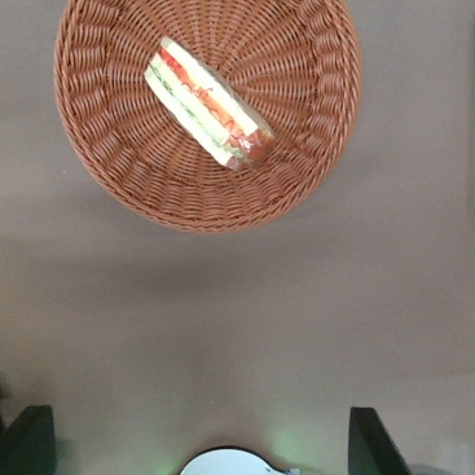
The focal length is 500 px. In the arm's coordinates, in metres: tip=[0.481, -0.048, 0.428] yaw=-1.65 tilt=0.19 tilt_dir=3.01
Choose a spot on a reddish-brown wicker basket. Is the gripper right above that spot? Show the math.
Reddish-brown wicker basket: pixel (249, 4)
Going straight down, the gripper lands at: (232, 171)
Gap right in the picture ≈ 0.020 m
Gap up in the picture ≈ 0.166 m
Picture right, in the arm's axes = (cos(yaw), sin(yaw)) = (cos(-1.65), sin(-1.65)) = (-0.079, -0.997)
Picture up, in the arm's axes = (-sin(yaw), cos(yaw)) = (0.997, -0.079)
Move = gap right × picture right + gap up × picture up = 0.020 × (-0.079, -0.997) + 0.166 × (0.997, -0.079) = (0.164, -0.033) m
Target = tip + move = (0.481, -0.048) + (0.164, -0.033) = (0.645, -0.081) m
Length of the move = √(0.164² + (-0.033)²) = 0.167 m
Lined up (within 0.02 m)? 0.167 ≥ 0.02, so no
